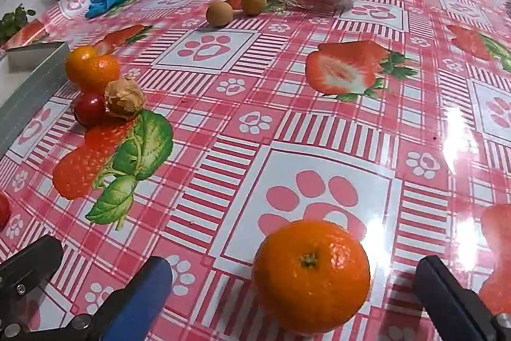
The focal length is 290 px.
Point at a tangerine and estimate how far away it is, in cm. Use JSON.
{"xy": [311, 271], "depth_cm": 7.8}
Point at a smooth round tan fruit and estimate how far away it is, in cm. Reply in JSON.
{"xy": [219, 12], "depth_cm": 22.5}
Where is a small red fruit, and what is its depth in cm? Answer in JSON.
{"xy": [89, 110], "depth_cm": 15.6}
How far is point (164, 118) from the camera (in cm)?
16.7
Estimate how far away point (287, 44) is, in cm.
21.4
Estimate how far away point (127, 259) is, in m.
0.11
